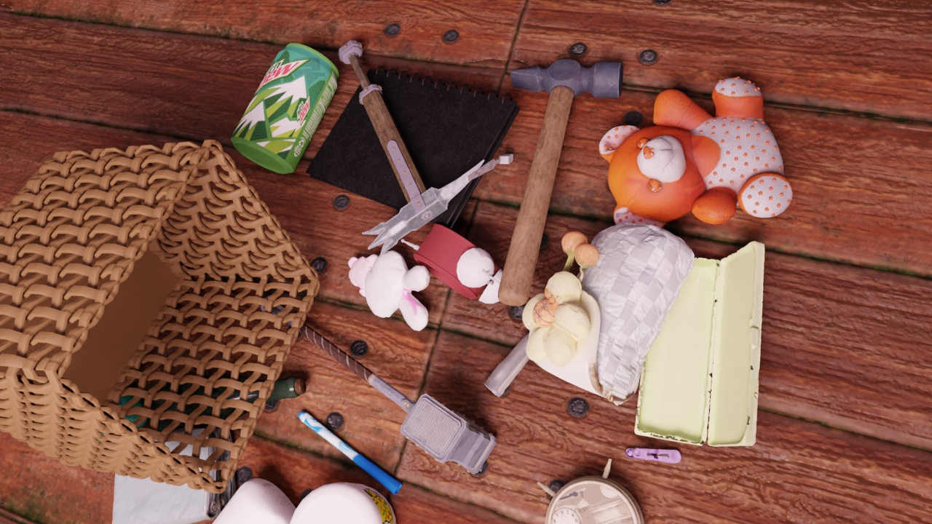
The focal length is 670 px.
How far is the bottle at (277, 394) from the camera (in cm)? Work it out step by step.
Endpoints: (160, 424), (304, 383)
Physical size: about 16.5 cm
Size in the image = sqrt((304 - 160)^2 + (424 - 383)^2) = 150 px
Distance = focal length * physical size / size in the image = 670 * 16.5 / 150 = 73.7 cm
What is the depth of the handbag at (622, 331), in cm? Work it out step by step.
Endpoints: (655, 225), (579, 387)
Physical size: about 17.1 cm
Size in the image = sqrt((655 - 579)^2 + (387 - 225)^2) = 179 px
Distance = focal length * physical size / size in the image = 670 * 17.1 / 179 = 64.0 cm
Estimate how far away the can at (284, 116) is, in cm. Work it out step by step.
Endpoints: (318, 51), (256, 164)
Physical size: about 15.9 cm
Size in the image = sqrt((318 - 256)^2 + (164 - 51)^2) = 129 px
Distance = focal length * physical size / size in the image = 670 * 15.9 / 129 = 82.6 cm
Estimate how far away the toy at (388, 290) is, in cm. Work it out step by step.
Endpoints: (348, 277), (430, 277)
Physical size: about 9.0 cm
Size in the image = 430 - 348 = 82 px
Distance = focal length * physical size / size in the image = 670 * 9.0 / 82 = 73.5 cm
